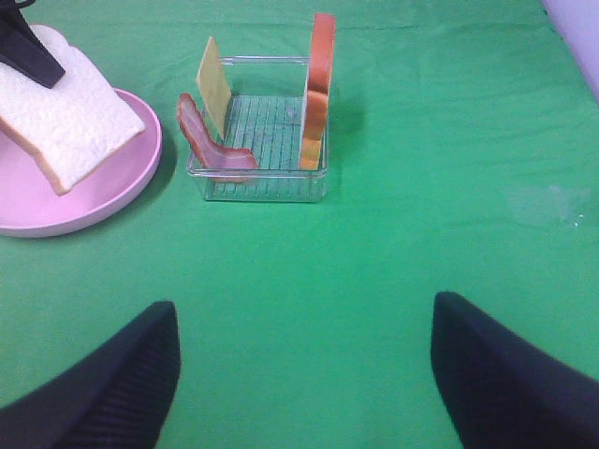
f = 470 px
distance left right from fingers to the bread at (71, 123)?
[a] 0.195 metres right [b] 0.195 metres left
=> b
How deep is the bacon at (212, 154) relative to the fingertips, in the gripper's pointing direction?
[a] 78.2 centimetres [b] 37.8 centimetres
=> b
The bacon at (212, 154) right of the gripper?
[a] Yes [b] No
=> b
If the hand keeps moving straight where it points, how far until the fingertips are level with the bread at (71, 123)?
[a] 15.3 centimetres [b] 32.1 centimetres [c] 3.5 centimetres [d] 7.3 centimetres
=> b
